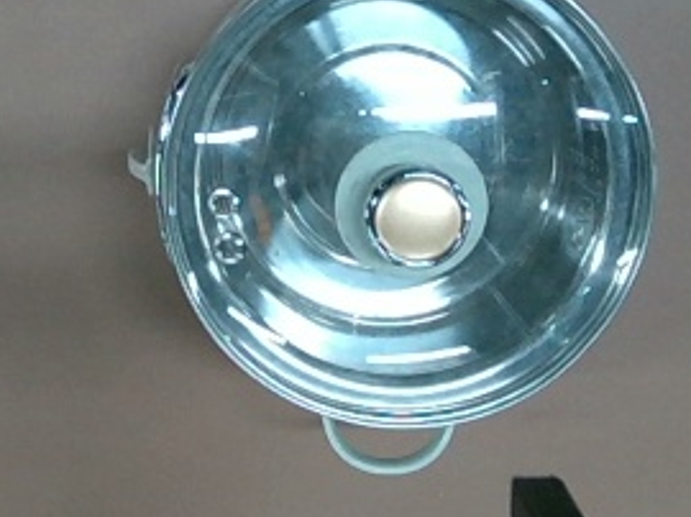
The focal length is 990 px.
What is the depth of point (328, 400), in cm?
50.1
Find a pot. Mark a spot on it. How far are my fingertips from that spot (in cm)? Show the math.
Where the fingertips would meet: at (220, 497), depth ≈ 16.4 cm
Pot: at (395, 170), depth ≈ 44.2 cm
Ahead = object depth − fingertip depth = 44.2 − 16.4 = 27.8 cm
Right of the fingertips ≈ 6.0 cm
Down from the fingertips ≈ -4.5 cm
Distance = √(ahead² + right² + down²) = √(27.8² + 6.0² + (-4.5)²) = 28.8 cm
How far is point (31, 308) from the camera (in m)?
0.63
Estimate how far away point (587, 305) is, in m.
0.50
